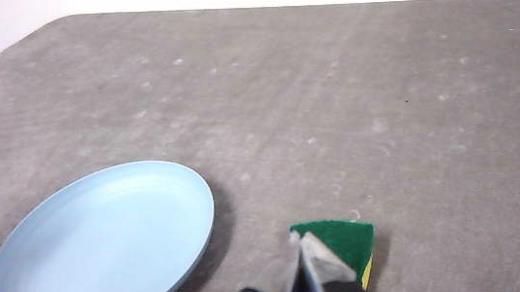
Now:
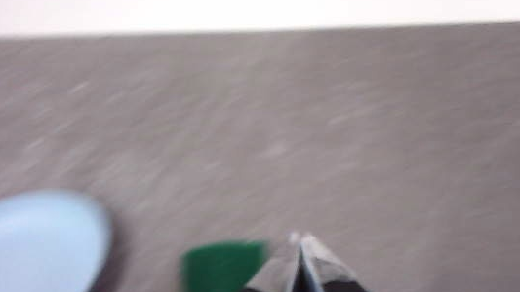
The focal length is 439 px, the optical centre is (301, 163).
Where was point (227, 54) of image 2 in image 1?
[322, 29]
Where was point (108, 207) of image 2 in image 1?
[213, 177]
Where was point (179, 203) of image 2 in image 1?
[280, 178]
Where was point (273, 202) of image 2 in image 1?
[377, 182]
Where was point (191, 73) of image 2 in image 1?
[286, 48]
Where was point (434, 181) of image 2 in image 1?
out of view
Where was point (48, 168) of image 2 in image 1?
[154, 138]
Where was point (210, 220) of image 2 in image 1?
[312, 196]
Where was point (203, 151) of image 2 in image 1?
[301, 126]
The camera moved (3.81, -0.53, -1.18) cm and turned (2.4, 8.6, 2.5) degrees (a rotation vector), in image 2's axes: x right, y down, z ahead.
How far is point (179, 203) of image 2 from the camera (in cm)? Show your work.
In image 1: (280, 178)
Lens distortion: small
With the camera's turn undone = (280, 178) rotated by (-2.4, -8.6, -2.5) degrees = (214, 199)
Shift in x = 214 − 179 = 35 px
Pixels from centre = 214 − 301 = -87 px
Depth = (focal length × move right − pixels from centre × move ahead) / shift = (439 × 3.81 − (-87) × (-1.18)) / 35 = (1672.59 − 102.66) / 35 = 1569.93 / 35 = 44.9 cm
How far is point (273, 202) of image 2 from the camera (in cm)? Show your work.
In image 1: (377, 182)
Lens distortion: small
With the camera's turn undone = (377, 182) rotated by (-2.4, -8.6, -2.5) degrees = (312, 198)
Shift in x = 312 − 273 = 39 px
Pixels from centre = 312 − 301 = 11 px
Depth = (focal length × move right − pixels from centre × move ahead) / shift = (439 × 3.81 − 11 × (-1.18)) / 39 = (1672.59 − (-12.98)) / 39 = 1685.57 / 39 = 43.2 cm
